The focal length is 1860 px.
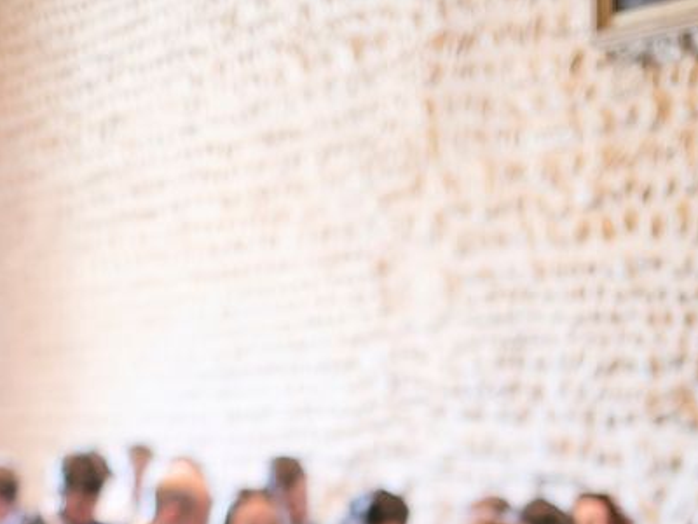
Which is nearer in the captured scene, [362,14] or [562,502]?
[562,502]

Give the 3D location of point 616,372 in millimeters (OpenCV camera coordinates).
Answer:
(1204, 498, 8417)

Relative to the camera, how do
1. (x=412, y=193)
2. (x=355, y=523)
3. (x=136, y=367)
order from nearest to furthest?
(x=355, y=523) < (x=412, y=193) < (x=136, y=367)

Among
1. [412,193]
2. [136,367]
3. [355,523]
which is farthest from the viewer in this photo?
[136,367]

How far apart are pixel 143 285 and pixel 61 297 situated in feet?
4.47

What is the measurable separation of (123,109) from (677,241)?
224 inches

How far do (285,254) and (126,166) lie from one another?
2288 millimetres

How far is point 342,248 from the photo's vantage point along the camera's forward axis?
1036 centimetres

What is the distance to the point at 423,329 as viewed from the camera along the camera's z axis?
9.69 metres

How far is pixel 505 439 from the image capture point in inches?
356

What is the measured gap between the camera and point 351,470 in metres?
10.2

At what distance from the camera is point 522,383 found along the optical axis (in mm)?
8974

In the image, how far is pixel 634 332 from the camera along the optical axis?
835 centimetres

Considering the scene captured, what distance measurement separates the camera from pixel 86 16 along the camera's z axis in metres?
13.5

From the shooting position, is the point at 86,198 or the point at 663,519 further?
the point at 86,198

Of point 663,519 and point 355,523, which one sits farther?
point 663,519

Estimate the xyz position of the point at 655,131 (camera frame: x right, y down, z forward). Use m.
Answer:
(1.35, -0.58, 8.27)

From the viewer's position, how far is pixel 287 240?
35.8 feet

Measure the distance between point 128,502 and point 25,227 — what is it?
348 cm

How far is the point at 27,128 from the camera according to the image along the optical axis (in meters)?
14.3

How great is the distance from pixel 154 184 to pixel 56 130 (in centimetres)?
172

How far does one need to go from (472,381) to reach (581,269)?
3.15 feet

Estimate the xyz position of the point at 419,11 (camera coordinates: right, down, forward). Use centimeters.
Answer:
(37, -132, 983)
